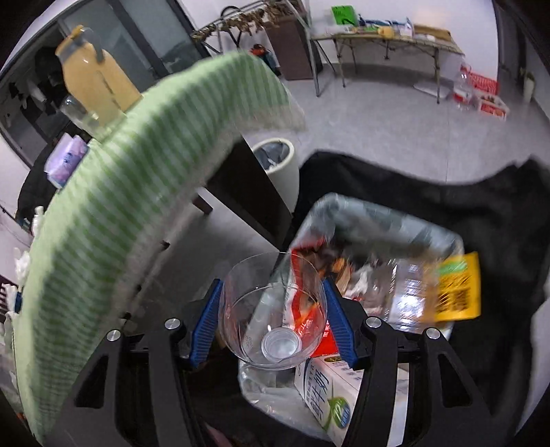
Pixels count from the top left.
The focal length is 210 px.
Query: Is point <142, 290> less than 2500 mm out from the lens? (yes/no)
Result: Yes.
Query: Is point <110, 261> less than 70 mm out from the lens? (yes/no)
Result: No.
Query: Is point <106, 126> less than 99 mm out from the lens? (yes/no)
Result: No.
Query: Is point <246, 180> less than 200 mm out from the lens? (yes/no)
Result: No.
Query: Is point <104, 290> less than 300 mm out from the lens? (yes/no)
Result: Yes.
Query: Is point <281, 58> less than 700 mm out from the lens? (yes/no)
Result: No.
